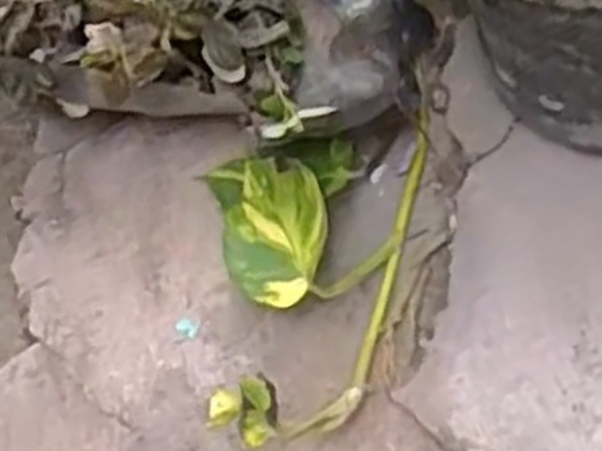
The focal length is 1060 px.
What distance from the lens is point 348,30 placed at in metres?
0.50

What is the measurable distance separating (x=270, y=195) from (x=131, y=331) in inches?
3.91

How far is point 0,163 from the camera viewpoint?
0.64 metres

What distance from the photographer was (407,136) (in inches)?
22.47

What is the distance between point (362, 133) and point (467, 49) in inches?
3.00

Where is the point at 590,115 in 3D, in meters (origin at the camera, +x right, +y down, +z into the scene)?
(0.128, -0.050, 0.497)

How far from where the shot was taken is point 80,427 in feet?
1.72

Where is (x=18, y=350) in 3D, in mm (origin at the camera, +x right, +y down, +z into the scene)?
(-148, 66, 548)

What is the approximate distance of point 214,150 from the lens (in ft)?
1.93

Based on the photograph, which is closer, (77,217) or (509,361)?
(509,361)

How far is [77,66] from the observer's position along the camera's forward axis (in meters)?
0.54

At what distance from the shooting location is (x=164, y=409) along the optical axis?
0.52 m

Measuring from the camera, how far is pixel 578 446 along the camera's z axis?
1.580 ft

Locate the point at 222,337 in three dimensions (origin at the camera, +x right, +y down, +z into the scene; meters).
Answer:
(-0.040, 0.056, 0.536)

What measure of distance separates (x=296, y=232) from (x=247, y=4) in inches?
4.49

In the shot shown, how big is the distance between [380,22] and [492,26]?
50mm

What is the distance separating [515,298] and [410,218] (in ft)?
0.21

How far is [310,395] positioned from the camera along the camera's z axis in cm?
51.8

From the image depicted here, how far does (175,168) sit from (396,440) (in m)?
0.19
